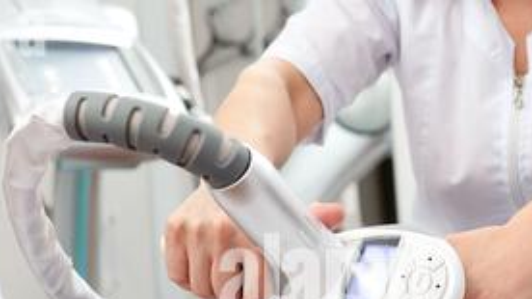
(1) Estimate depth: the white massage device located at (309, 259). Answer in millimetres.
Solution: That's 1202 mm.
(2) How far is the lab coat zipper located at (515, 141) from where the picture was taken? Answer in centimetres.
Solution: It's roughly 165.3 cm from the lens.
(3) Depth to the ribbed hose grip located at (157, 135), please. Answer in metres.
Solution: Depth: 1.087 m.
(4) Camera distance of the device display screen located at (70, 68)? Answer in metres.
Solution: The camera is 2.296 m from the device display screen located at (70, 68).
